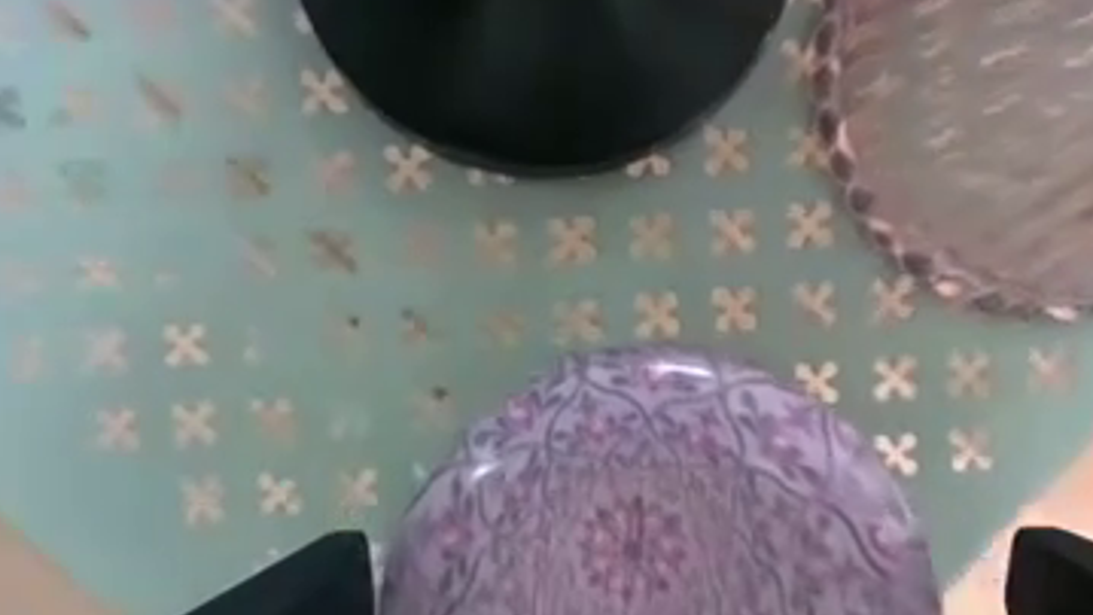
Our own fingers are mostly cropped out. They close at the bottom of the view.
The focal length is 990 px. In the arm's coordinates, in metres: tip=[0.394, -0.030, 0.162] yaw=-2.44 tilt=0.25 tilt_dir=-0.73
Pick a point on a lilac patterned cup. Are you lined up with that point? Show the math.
Lilac patterned cup: at (659, 613)
Where the gripper would land: (716, 584)
Offset right in the image ≈ -0.006 m
Offset up in the image ≈ -0.001 m
Image right, in the arm's axes = (cos(yaw), sin(yaw)) = (cos(-2.44), sin(-2.44)) = (-0.764, -0.645)
Image up, in the arm's axes = (-sin(yaw), cos(yaw)) = (0.645, -0.764)
Move = offset right × image right + offset up × image up = -0.006 × (-0.764, -0.645) + (-0.001) × (0.645, -0.764) = (0.004, 0.005) m
New position = tip + move = (0.394, -0.030) + (0.004, 0.005) = (0.398, -0.025) m
Length of the move = √(0.004² + 0.005²) = 0.006 m
Lined up (within 0.02 m)? 0.006 < 0.02, so yes
